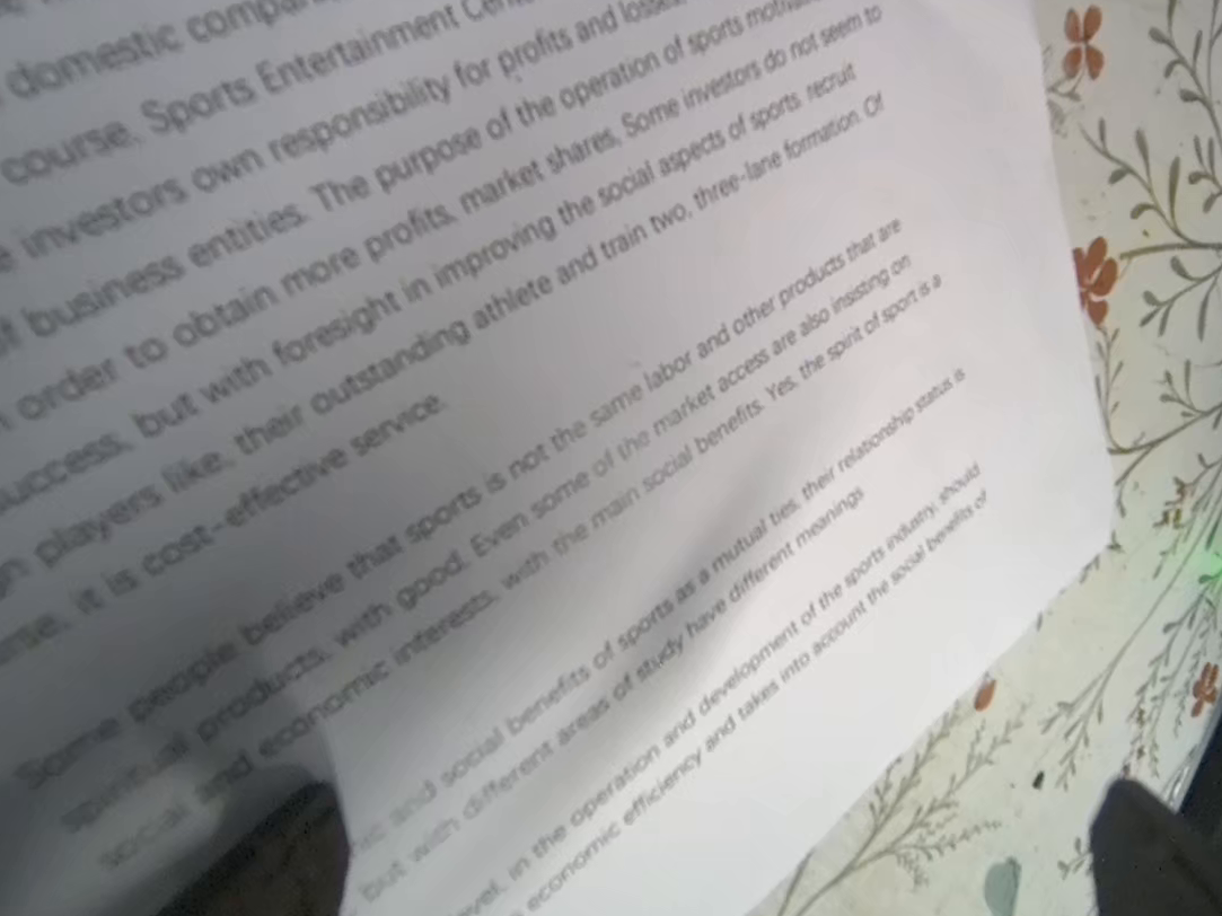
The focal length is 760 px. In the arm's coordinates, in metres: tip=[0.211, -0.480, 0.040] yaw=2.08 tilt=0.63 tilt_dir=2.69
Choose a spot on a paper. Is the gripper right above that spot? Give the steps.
Paper: at (357, 332)
Spot straight below the gripper: (617, 726)
Offset right in the image ≈ -0.034 m
Offset up in the image ≈ 0.058 m
Image right, in the arm's axes = (cos(yaw), sin(yaw)) = (cos(2.08), sin(2.08)) = (-0.487, 0.873)
Image up, in the arm's axes = (-sin(yaw), cos(yaw)) = (-0.873, -0.487)
Move = offset right × image right + offset up × image up = -0.034 × (-0.487, 0.873) + 0.058 × (-0.873, -0.487) = (-0.034, -0.058) m
New position = tip + move = (0.211, -0.480) + (-0.034, -0.058) = (0.177, -0.538) m
Length of the move = √((-0.034)² + (-0.058)²) = 0.067 m
Lined up (within 0.02 m)? 0.067 ≥ 0.02, so no
